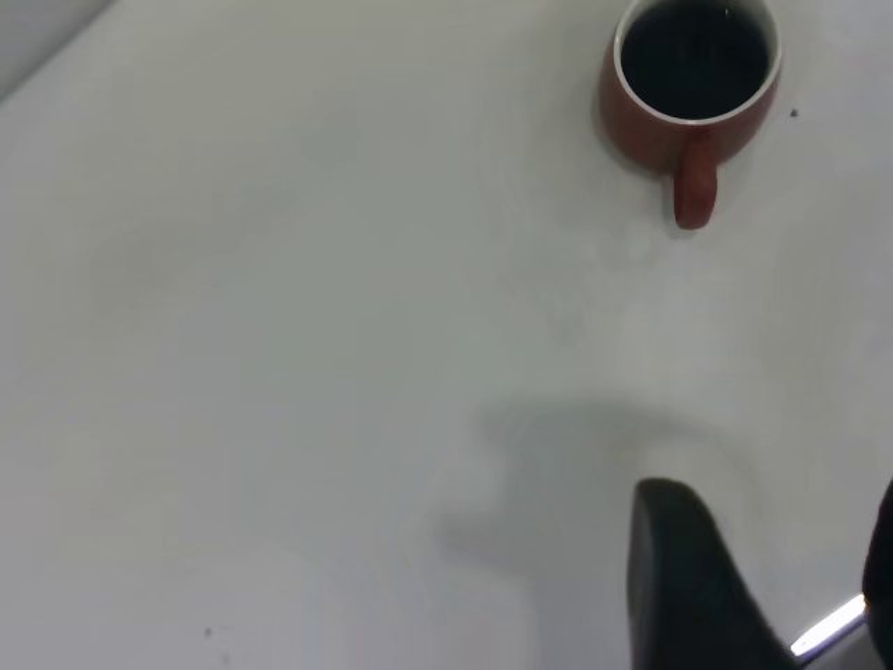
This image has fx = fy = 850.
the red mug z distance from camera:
44.4 cm.
